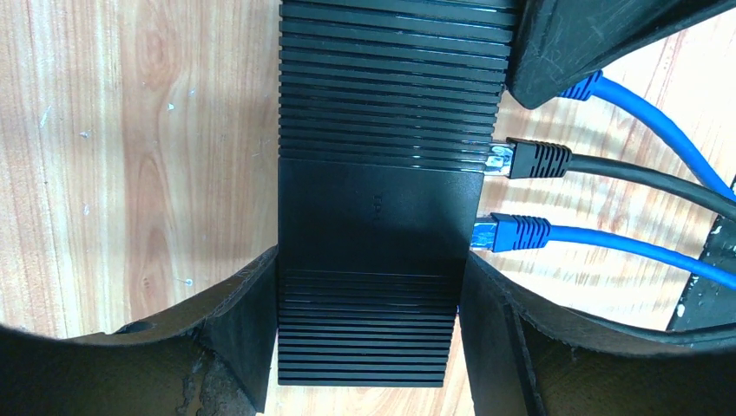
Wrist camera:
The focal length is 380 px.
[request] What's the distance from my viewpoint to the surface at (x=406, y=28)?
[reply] 10.5 cm
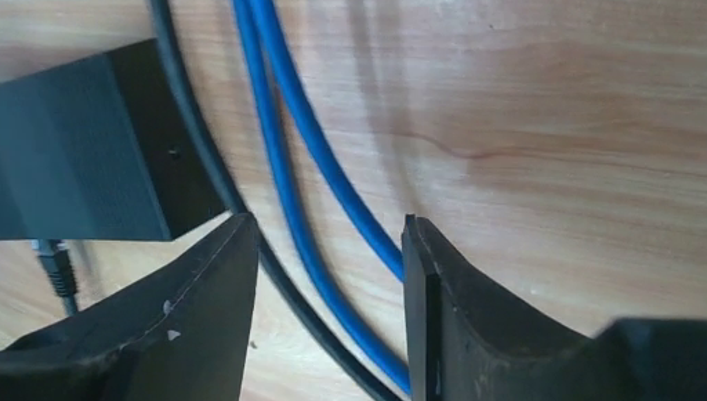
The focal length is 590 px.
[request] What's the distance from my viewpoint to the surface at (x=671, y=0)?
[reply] 12.2 cm
